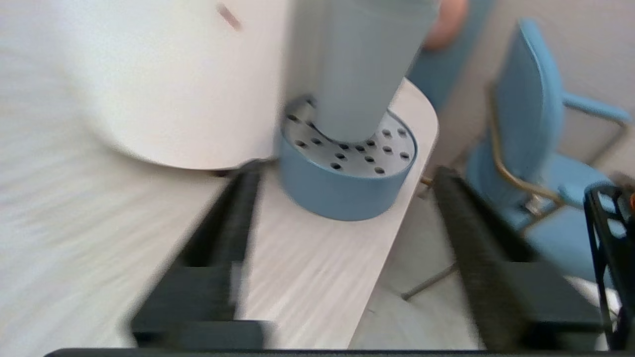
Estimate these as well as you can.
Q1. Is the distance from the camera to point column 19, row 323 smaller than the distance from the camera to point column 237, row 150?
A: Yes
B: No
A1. A: Yes

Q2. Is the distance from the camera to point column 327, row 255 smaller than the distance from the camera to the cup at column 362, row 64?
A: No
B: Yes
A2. A: No

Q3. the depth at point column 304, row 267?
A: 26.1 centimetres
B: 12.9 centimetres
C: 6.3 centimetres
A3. A: 26.1 centimetres

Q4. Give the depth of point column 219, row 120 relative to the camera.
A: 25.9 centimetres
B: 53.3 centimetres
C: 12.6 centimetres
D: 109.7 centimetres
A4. A: 25.9 centimetres

